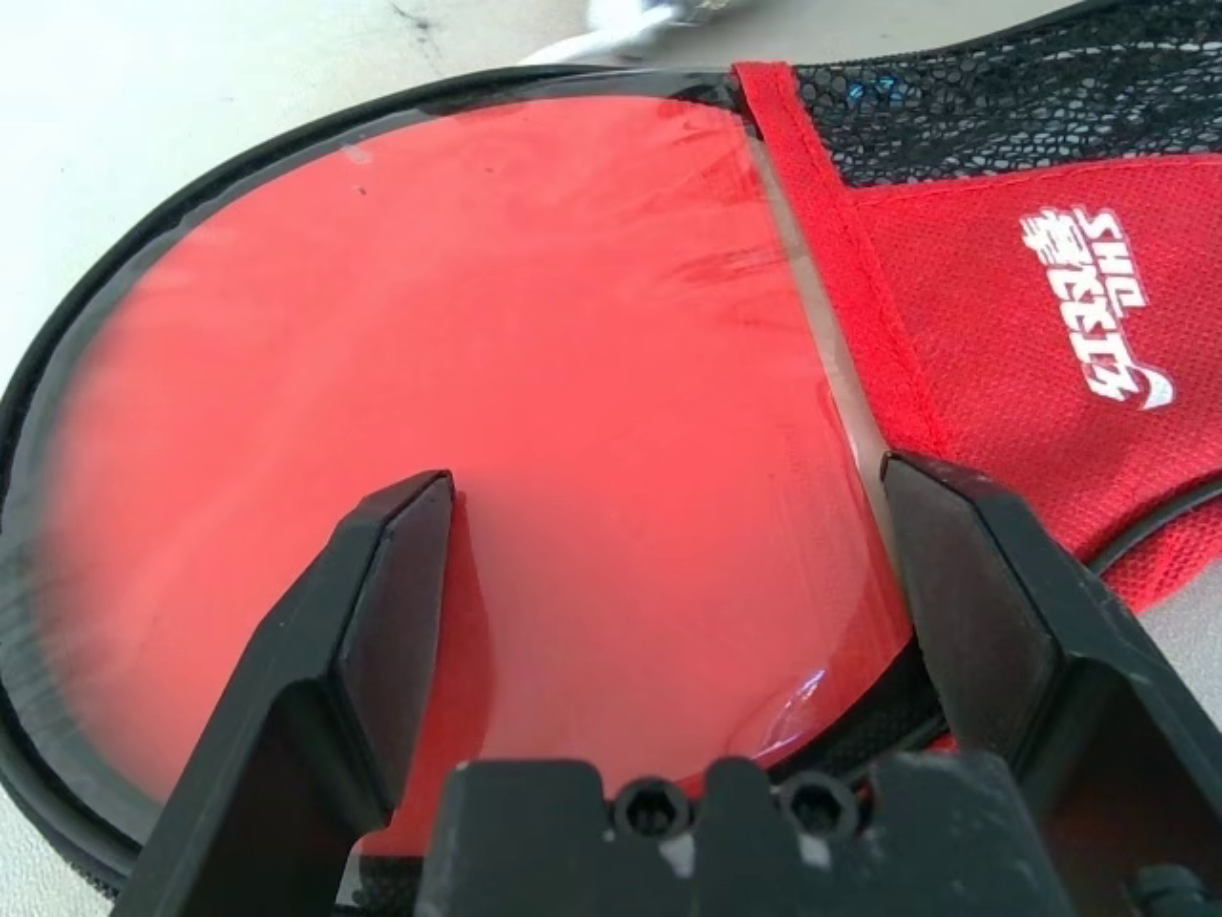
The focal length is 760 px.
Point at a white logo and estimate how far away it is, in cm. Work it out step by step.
Position in the image: (1083, 253)
Opposite edges: (1066, 324), (1142, 290)
Size in the image = sqrt((1142 - 1066)**2 + (324 - 290)**2) = 83 px
True size ~ 1.4 cm
Depth = focal length * true size / size in the image = 760 * 1.4 / 83 = 12.8 cm
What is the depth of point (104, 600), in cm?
12.1
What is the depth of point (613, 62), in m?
0.19
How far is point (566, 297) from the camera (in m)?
0.14
